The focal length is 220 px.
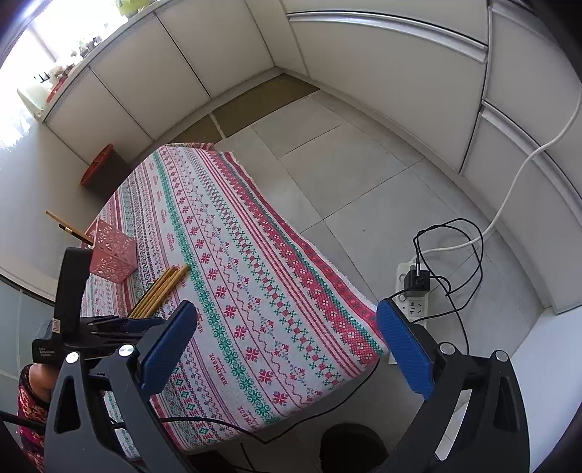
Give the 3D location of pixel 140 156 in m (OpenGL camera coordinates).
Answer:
(-0.852, 0.487, -1.033)

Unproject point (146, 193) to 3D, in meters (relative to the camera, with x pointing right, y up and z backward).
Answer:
(-0.318, 0.106, -0.427)

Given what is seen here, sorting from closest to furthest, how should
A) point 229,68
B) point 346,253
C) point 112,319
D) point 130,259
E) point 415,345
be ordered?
point 415,345, point 112,319, point 130,259, point 346,253, point 229,68

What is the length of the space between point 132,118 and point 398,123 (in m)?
1.21

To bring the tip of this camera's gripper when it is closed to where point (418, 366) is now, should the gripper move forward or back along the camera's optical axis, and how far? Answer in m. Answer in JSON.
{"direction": "back", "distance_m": 0.066}

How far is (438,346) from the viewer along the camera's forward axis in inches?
2.52

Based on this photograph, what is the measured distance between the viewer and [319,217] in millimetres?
564

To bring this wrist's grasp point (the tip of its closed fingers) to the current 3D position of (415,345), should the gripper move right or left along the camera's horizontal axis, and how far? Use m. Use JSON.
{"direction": "right", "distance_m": 0.048}

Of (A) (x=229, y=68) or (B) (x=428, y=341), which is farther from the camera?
(A) (x=229, y=68)

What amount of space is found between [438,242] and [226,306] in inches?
18.21

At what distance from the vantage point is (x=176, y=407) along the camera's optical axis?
0.20 meters

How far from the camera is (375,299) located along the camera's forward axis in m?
0.43

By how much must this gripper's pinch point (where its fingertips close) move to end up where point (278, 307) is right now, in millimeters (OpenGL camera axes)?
(-10, -33, -98)

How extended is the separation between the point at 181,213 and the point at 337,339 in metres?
0.31

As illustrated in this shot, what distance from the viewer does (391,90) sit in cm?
43.2

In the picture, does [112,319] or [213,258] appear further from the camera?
[213,258]

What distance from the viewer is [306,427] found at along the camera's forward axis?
0.36 metres

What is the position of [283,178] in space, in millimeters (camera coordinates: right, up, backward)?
(-10, 189, -663)

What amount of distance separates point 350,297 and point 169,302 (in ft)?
0.79

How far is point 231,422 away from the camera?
0.601 ft

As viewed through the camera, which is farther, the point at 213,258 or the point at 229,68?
the point at 229,68

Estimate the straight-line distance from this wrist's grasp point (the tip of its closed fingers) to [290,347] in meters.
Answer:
0.10

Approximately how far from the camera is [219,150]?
0.85m

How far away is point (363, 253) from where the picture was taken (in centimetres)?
48.7

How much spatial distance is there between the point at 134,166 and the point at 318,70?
1.11m

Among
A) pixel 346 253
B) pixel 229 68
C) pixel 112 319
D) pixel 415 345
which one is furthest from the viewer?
pixel 229 68

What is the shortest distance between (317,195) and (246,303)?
423mm
